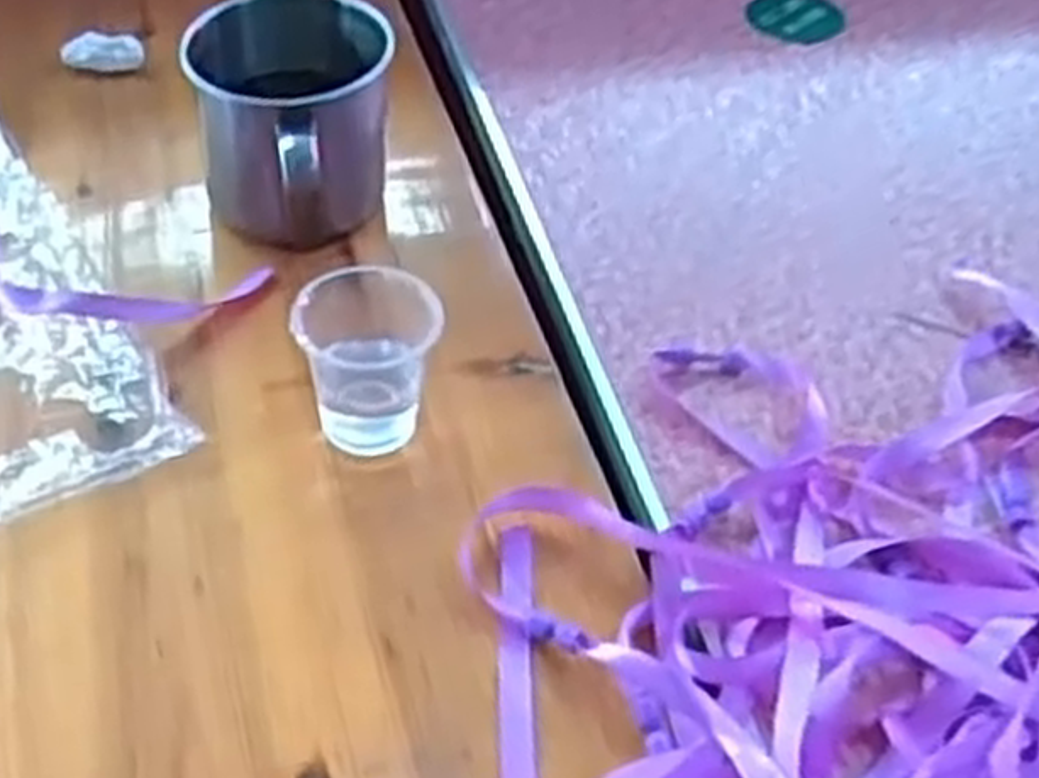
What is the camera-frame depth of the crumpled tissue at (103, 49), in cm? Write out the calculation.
Opposite edges: (59, 50), (146, 56)
Actual span across the line of sight ~ 4.3 cm
Span in pixels = sqrt((146 - 59)**2 + (56 - 50)**2) = 87 px
Focal length ~ 1340 px
Distance from the camera = focal length * actual span / span in pixels = 1340 * 4.3 / 87 = 66.2 cm
